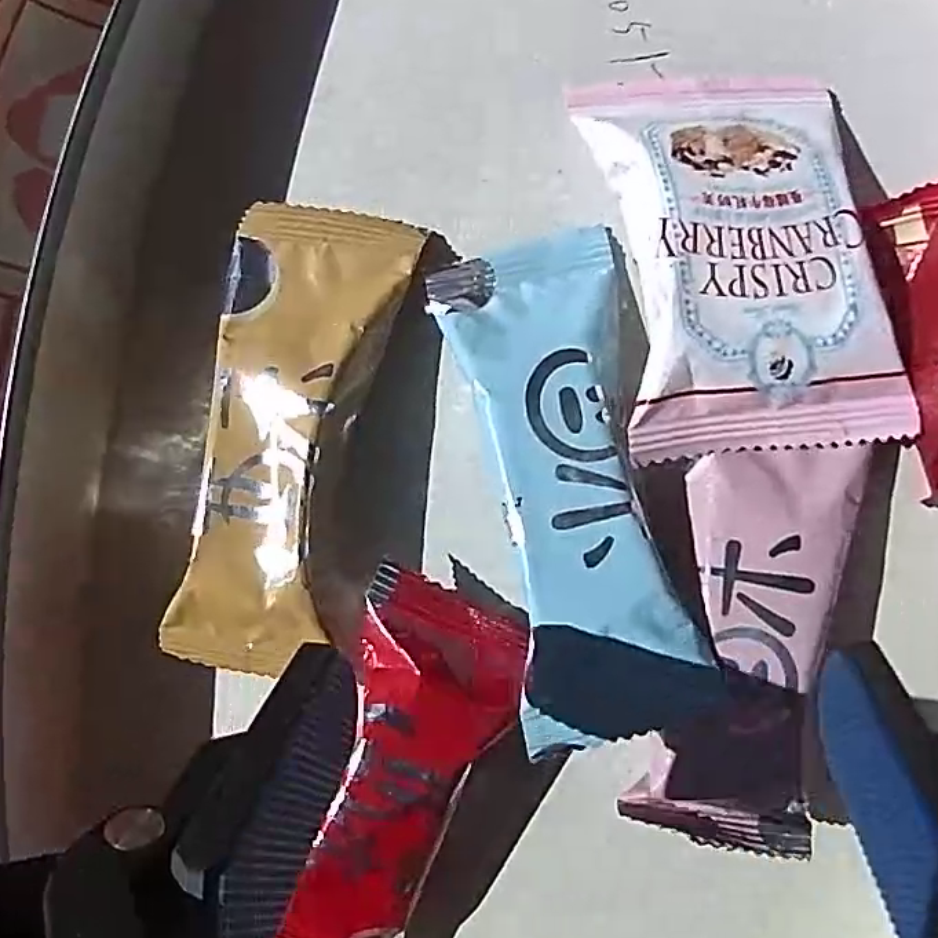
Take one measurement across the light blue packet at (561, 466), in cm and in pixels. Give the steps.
Physical size ≈ 9.5 cm
Edges: (506, 250), (631, 735)
Size in pixels = √((631 − 506)² + (735 − 250)²) = 501 px
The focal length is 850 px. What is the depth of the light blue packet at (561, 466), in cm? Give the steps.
Distance from the camera = focal length × physical size / size in pixels = 850 × 9.5 / 501 = 16.1 cm
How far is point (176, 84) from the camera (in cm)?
16.3
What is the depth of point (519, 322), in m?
0.157
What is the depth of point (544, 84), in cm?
17.1
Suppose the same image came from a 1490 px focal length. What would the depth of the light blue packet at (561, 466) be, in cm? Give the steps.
Distance from the camera = focal length × physical size / size in pixels = 1490 × 9.5 / 501 = 28.3 cm
